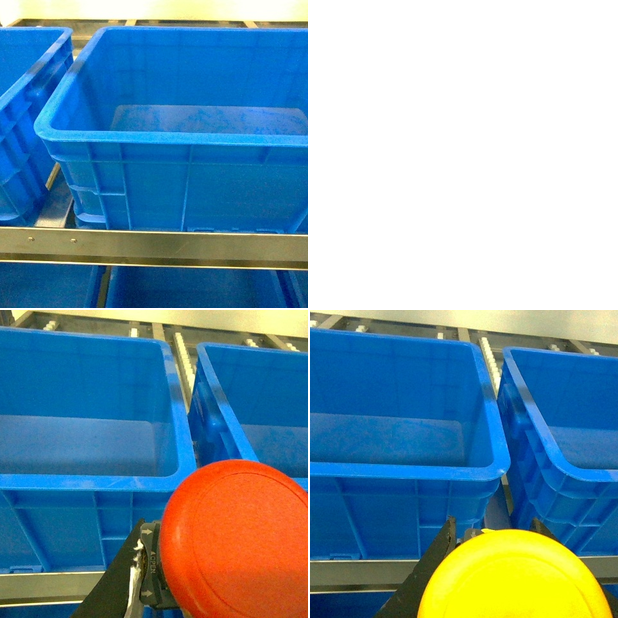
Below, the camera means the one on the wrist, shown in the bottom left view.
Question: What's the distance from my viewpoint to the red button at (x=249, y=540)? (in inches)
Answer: 2.0 in

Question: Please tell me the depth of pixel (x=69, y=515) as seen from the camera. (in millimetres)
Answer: 220 mm

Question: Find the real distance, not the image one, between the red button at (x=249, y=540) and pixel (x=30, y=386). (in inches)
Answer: 19.7 in

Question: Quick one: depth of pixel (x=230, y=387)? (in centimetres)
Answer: 47.7 cm

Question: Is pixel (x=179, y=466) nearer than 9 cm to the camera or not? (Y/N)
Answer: N

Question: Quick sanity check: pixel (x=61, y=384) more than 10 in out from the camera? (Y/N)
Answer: Y

